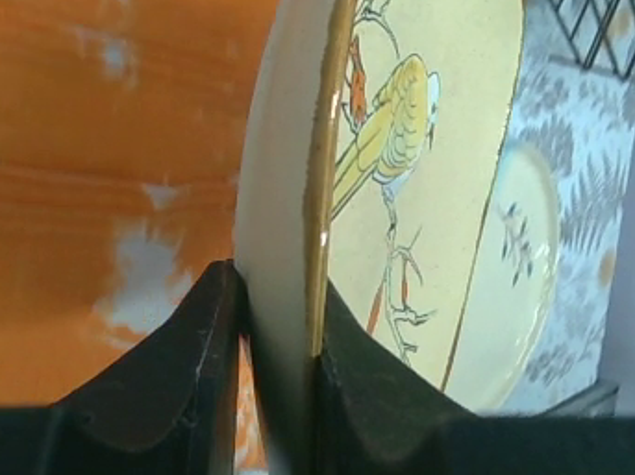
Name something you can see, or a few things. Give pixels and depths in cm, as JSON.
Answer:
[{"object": "tan plate", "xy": [421, 113], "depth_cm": 21.6}]

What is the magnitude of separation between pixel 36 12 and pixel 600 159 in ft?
1.87

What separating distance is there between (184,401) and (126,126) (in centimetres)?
17.7

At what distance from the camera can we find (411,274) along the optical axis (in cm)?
23.2

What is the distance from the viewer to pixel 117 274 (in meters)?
0.26

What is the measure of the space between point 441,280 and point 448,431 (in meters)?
0.22

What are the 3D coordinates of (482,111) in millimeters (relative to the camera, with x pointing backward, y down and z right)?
(-254, -44, 57)

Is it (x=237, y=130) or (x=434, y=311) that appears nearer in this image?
(x=434, y=311)

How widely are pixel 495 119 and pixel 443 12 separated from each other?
62 millimetres

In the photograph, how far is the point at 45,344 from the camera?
0.790ft

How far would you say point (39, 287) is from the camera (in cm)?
23.4

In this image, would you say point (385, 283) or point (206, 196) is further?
point (206, 196)

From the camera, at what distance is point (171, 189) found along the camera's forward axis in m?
0.26

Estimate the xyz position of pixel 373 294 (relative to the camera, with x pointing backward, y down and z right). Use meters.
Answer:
(-0.206, 0.016, 0.015)

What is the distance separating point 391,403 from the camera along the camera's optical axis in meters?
0.08

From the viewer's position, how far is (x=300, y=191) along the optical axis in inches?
4.36

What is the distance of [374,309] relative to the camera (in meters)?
0.21

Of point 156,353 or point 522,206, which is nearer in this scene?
point 156,353
